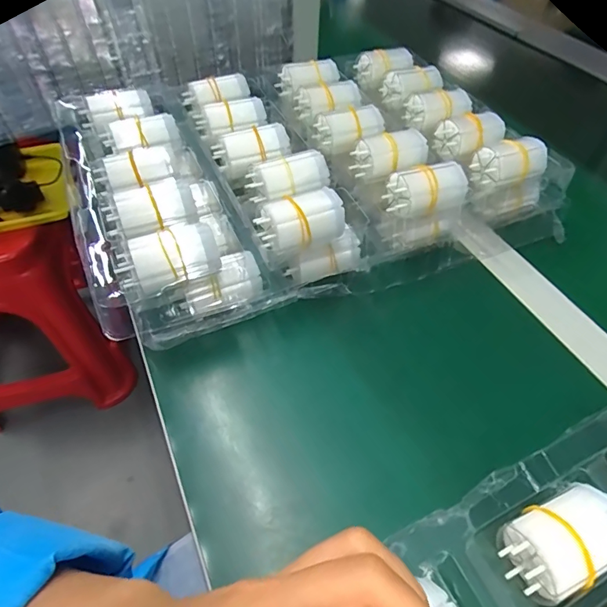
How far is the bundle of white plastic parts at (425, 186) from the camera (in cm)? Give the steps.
Edge pixels: (383, 200), (467, 178)
Actual size: about 6.9 cm
Apparent size = sqrt((467 - 383)^2 + (200 - 178)^2) = 87 px
Focal length: about 430 px
Depth = focal length * actual size / apparent size = 430 * 6.9 / 87 = 34.1 cm
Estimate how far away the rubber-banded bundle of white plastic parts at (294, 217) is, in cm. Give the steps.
Edge pixels: (258, 235), (344, 209)
Actual size: about 6.5 cm
Apparent size = sqrt((344 - 258)^2 + (235 - 209)^2) = 90 px
Depth = focal length * actual size / apparent size = 430 * 6.5 / 90 = 31.1 cm
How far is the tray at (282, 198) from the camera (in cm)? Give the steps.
Edge pixels: (93, 286), (571, 166)
Actual size: about 45.2 cm
Apparent size = sqrt((571 - 93)^2 + (286 - 166)^2) = 493 px
Depth = focal length * actual size / apparent size = 430 * 45.2 / 493 = 39.4 cm
